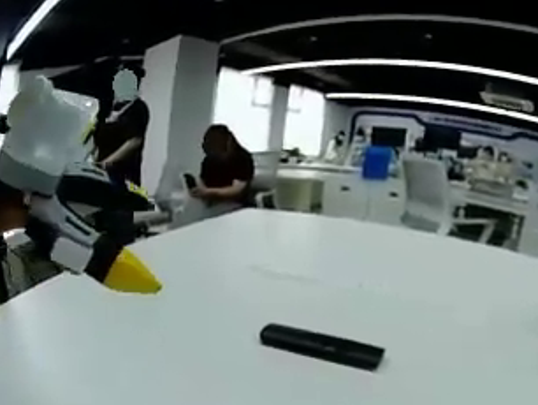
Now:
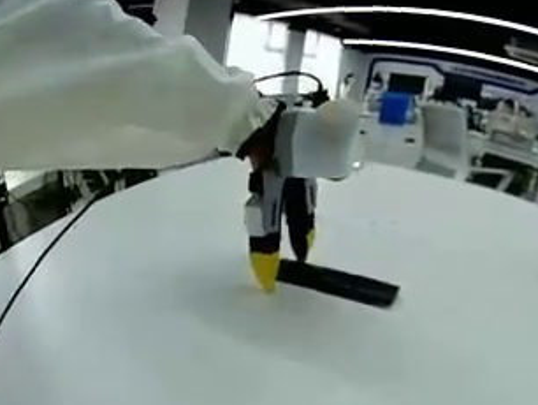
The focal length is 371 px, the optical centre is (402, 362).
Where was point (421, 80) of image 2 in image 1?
[402, 131]
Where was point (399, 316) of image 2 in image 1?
[386, 374]
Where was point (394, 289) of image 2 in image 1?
[380, 352]
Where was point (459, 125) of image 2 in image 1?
[440, 177]
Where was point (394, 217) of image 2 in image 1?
[379, 276]
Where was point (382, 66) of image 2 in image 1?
[364, 119]
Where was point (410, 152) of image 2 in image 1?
[394, 206]
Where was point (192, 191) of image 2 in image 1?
[183, 252]
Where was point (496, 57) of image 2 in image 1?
[473, 104]
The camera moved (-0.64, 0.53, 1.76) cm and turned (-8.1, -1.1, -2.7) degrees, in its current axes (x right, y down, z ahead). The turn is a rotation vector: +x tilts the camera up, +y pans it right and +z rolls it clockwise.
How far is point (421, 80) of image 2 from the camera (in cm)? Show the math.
Match in image 1: (402, 131)
Lens distortion: too large to triangulate
Depth ≈ 389.1 cm
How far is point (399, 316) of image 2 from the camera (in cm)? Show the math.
Match in image 1: (386, 374)
Lens distortion: small
Without the rotation = (386, 374) rotated by (8.1, 1.1, 2.7) degrees = (394, 321)
Parallax in x = 394 - 399 = -5 px, too small to triangulate
Depth ≈ 38.5 cm
